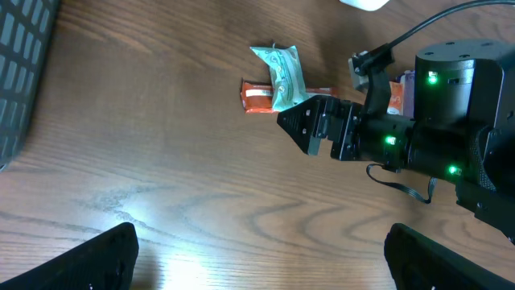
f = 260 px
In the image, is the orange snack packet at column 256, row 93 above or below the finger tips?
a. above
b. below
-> a.
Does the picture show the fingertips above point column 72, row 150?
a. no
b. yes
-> a.
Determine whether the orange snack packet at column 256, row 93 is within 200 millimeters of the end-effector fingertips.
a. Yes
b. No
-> b.
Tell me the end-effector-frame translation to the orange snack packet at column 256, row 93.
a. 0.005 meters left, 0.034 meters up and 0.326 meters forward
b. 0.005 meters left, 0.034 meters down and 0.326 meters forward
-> b.
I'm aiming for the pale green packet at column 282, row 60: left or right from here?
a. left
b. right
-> b.
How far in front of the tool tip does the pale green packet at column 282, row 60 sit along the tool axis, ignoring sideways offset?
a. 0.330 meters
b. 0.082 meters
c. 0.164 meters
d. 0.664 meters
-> a.
